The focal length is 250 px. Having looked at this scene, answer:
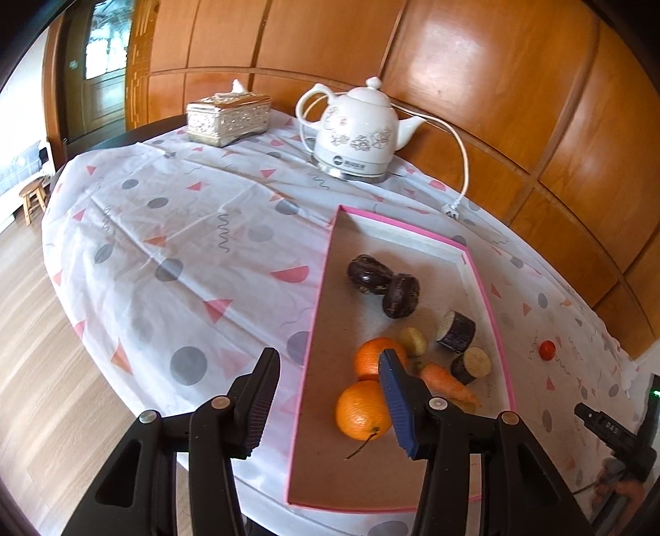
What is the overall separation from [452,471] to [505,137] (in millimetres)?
562

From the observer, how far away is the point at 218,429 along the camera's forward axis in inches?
2.38

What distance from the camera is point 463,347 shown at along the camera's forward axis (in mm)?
203

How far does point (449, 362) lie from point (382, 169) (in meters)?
0.364

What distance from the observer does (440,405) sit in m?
0.072

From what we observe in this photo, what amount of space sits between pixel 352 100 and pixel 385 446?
46.8 cm

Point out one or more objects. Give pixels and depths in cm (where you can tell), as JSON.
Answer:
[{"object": "carrot", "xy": [447, 381], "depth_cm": 17.5}, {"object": "white kettle", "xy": [356, 132], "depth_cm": 35.7}, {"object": "small red tomato", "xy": [547, 350]}, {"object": "silver tissue box", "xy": [227, 117], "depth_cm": 38.9}, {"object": "pink-rimmed tray", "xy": [319, 305]}]

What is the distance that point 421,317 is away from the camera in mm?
243

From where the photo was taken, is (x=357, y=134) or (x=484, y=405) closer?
(x=484, y=405)

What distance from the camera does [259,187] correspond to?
32.5 centimetres

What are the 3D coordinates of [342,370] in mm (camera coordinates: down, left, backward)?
(64, -11, -188)

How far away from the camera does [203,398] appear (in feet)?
0.494

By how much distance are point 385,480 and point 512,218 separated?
1.822 feet

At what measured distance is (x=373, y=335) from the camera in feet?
0.708

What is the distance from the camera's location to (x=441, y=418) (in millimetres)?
67

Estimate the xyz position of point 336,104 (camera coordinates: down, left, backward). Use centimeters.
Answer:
(-31.5, -1.4, -35.5)

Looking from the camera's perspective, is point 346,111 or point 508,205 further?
point 508,205

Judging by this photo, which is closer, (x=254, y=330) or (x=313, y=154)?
(x=254, y=330)
